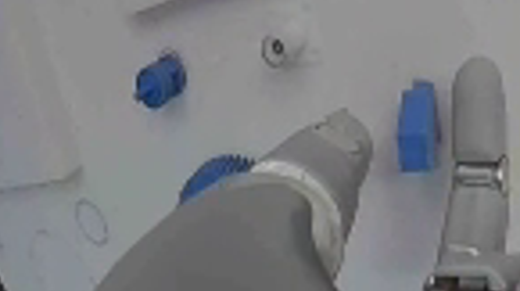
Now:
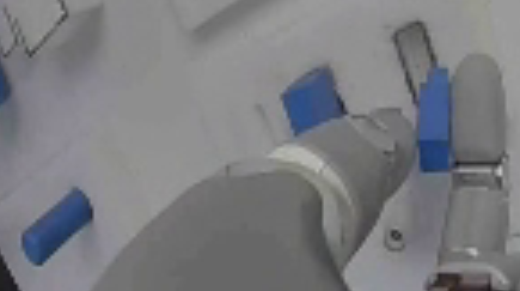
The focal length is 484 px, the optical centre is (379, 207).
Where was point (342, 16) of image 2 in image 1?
out of view
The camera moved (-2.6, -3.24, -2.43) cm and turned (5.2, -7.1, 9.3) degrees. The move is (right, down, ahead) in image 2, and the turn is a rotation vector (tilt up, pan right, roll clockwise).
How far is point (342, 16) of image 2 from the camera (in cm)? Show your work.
Same point in image 1: out of view, so can't triangulate
Estimated depth ≈ 15.8 cm
